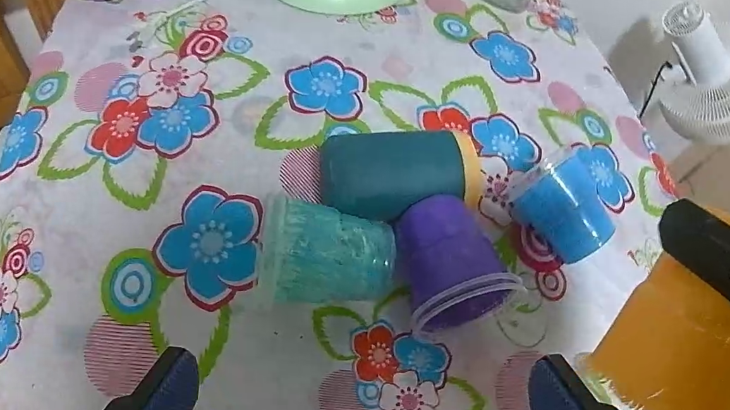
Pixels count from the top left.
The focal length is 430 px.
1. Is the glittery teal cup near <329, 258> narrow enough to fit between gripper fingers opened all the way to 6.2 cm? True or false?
false
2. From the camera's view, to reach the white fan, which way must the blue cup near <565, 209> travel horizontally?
right
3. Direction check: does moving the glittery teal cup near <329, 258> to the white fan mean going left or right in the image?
right
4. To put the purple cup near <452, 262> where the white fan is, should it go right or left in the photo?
right
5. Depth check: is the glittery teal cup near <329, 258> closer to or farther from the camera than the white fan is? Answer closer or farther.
closer
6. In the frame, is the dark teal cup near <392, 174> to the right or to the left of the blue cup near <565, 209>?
left
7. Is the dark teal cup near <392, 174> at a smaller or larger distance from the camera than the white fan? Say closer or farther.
closer
